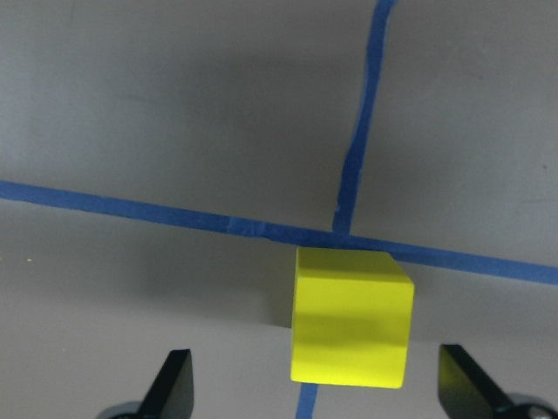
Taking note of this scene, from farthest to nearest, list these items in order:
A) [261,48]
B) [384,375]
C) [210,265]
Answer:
[210,265], [261,48], [384,375]

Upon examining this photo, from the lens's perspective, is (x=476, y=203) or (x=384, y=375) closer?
(x=384, y=375)

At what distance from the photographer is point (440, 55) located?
0.20m

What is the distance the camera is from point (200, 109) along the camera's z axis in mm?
213

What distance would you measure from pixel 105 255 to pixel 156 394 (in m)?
0.13

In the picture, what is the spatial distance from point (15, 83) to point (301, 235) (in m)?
0.17

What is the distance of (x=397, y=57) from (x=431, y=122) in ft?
0.12

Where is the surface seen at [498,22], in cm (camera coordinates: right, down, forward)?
(10.8, -9.3, 20.1)

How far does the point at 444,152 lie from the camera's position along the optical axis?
21.3 centimetres

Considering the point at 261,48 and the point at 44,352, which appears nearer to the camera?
the point at 261,48

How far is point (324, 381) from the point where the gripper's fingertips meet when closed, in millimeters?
29

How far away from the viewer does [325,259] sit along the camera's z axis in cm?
20.1

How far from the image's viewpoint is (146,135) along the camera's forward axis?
21.5 centimetres

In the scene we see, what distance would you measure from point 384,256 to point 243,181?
8.5cm

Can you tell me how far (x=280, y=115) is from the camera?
0.695ft

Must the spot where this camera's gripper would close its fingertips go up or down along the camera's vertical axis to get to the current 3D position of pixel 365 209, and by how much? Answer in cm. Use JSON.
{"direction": "up", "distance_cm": 5.8}

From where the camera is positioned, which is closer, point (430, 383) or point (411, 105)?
point (411, 105)

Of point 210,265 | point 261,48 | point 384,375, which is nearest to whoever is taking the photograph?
point 384,375

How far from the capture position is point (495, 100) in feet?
0.68

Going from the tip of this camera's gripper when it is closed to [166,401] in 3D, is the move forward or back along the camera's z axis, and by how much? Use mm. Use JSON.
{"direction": "back", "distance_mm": 46}

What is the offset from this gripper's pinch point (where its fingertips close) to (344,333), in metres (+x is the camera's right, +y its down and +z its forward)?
(0.015, -0.004, 0.017)

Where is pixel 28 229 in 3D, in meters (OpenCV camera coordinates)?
(-0.142, 0.011, 0.224)

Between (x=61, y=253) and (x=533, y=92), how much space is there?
0.27m

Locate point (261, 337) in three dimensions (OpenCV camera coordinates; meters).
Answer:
(-0.012, 0.074, 0.232)

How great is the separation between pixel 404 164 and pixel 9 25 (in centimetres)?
21.9

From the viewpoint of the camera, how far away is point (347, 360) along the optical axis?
17.9 cm

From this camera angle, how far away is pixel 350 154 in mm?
214
